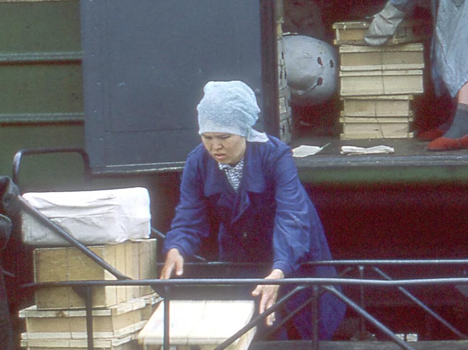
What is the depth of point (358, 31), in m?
6.477
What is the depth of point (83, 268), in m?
4.805
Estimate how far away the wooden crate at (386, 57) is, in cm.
642.6
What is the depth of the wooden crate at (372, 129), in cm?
642.6
